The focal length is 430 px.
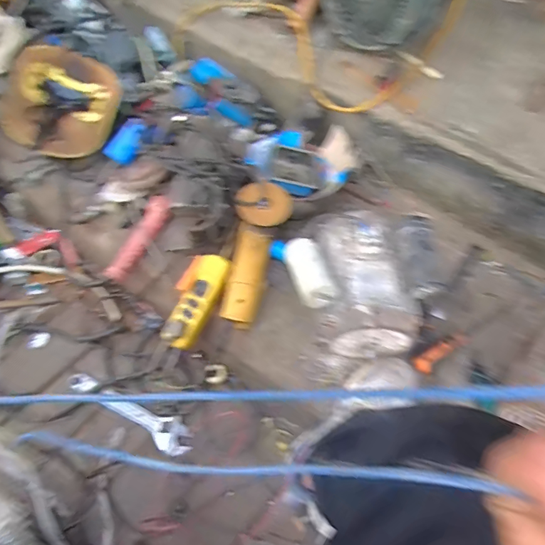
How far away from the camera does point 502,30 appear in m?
1.078

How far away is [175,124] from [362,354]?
1.904ft

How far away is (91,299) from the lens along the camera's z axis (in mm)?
981

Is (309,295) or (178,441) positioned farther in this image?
(178,441)

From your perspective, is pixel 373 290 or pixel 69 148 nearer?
pixel 373 290

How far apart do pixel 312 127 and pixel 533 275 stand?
0.576 meters

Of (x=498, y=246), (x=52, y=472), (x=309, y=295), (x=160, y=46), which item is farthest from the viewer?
(x=160, y=46)

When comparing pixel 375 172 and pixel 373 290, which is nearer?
pixel 373 290

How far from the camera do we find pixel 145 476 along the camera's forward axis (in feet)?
2.741

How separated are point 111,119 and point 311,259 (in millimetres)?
646

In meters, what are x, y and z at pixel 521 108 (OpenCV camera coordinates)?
(0.531, -0.351, 0.910)

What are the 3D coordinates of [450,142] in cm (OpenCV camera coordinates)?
(36.1, -26.4, 86.6)

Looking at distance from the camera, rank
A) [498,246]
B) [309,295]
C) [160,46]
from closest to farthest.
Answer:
[309,295] → [498,246] → [160,46]

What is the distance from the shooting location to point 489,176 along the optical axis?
0.851 m

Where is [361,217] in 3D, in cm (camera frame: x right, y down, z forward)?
(15.4, -9.5, 73.4)

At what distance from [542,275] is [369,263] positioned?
0.471 metres

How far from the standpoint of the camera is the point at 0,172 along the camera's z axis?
3.490ft

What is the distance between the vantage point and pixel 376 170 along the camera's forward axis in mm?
1020

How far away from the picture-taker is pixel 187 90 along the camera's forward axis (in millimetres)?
1004

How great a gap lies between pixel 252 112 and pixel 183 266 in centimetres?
40.9

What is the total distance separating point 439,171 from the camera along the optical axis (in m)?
0.905

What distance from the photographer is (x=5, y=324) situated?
3.156 ft

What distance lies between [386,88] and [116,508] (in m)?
1.012
